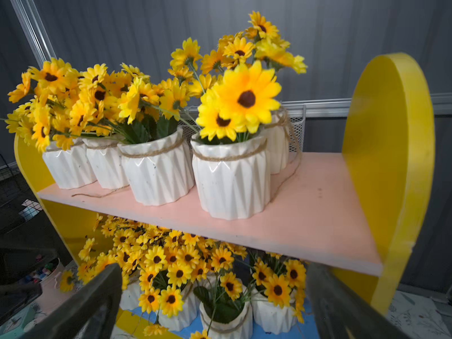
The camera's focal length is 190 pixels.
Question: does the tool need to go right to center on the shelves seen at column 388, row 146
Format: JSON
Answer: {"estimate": true}

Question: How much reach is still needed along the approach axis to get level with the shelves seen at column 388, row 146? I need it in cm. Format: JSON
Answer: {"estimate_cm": 8.1}

